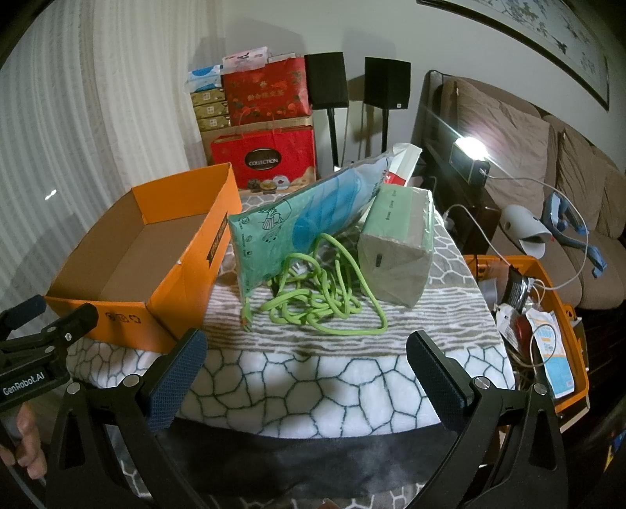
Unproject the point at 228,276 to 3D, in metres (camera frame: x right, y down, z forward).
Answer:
(-0.104, 0.021, 0.311)

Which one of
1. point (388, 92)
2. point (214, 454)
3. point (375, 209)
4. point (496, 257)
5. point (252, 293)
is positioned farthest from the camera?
point (388, 92)

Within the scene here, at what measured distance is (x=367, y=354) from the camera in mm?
217

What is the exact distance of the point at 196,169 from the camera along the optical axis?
0.377m

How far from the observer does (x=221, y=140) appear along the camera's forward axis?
2.181ft

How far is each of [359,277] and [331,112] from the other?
0.822m

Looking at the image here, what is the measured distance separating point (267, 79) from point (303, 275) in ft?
2.236

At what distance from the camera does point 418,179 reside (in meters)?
0.790

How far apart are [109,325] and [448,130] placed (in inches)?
45.92

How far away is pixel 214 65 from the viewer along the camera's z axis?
0.577 m

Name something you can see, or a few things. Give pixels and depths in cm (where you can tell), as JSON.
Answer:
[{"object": "teal plastic packet", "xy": [301, 223], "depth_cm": 21.0}, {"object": "empty orange cardboard box", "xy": [129, 251], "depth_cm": 37.5}, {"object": "green wrapped tissue pack", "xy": [399, 247], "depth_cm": 20.8}, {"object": "bright lamp", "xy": [470, 151], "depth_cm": 49.3}, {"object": "orange bin", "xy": [563, 313]}, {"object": "sofa", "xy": [567, 188]}]

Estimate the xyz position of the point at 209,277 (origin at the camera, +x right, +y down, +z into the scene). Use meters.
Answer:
(-0.116, 0.021, 0.272)

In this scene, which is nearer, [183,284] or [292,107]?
[183,284]

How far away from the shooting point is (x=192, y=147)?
70.7 cm

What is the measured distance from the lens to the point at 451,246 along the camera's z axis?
325 mm

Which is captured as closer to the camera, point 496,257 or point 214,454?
point 214,454

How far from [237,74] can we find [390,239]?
0.764 m

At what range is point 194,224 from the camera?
1.379 feet
